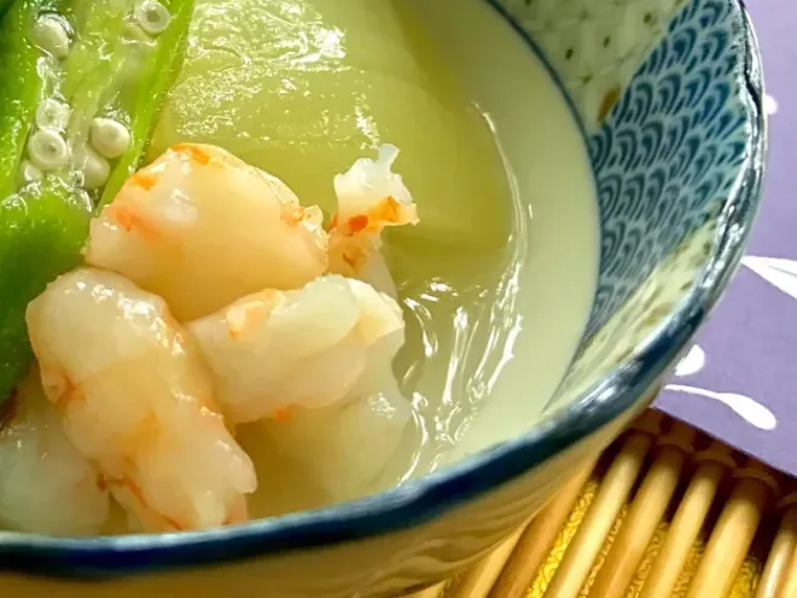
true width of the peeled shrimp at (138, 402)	1.3cm
